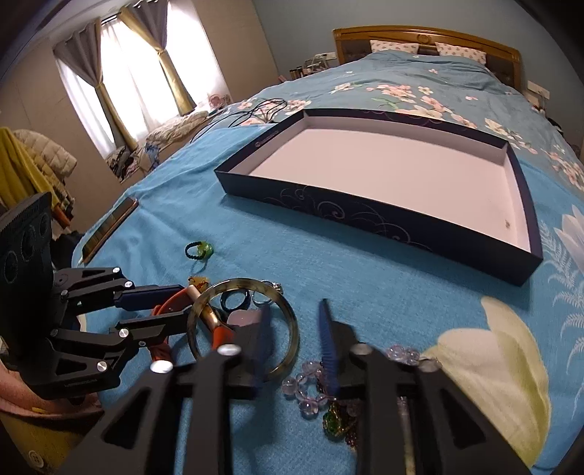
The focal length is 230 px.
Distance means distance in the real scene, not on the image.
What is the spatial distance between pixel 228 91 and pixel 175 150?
901 millimetres

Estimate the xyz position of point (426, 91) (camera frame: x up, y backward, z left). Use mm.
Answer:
(590, -552, -487)

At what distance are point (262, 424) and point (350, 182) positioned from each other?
7.95 inches

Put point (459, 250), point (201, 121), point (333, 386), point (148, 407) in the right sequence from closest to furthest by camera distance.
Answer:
1. point (148, 407)
2. point (333, 386)
3. point (459, 250)
4. point (201, 121)

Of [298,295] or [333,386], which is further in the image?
[298,295]

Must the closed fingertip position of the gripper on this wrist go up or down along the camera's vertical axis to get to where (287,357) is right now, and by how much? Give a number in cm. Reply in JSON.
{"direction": "down", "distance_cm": 2.1}

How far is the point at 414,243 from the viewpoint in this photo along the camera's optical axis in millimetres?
136

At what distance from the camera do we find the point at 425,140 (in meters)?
0.218

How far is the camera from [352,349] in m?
0.078

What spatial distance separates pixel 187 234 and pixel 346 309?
17.5 cm

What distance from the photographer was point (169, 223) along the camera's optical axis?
241 mm

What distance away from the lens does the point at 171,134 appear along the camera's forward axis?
5.519ft

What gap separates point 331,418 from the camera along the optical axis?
0.282 ft

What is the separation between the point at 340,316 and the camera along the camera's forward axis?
12.6 cm

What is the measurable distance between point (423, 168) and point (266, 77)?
2887 millimetres

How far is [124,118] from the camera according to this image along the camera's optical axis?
1.467 meters

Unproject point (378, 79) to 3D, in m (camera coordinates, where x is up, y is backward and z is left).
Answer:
(0.665, -0.624, -0.329)

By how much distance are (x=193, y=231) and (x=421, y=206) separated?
21.5cm

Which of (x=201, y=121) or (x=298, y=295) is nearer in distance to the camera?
(x=298, y=295)

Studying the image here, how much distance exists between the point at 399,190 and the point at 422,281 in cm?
9.1

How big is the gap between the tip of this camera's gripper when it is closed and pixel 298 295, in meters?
0.016

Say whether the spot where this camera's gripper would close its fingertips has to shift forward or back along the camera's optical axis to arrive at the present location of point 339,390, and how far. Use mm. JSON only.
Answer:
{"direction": "back", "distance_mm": 66}

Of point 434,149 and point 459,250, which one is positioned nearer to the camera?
point 459,250

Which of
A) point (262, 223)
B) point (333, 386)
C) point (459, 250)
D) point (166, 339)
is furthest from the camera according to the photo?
point (262, 223)

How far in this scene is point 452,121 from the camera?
0.373m

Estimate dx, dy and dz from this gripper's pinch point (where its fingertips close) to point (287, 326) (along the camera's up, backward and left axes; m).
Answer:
(-0.007, -0.001, 0.005)

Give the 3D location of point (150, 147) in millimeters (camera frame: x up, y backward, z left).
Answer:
(994, -1618, 1341)
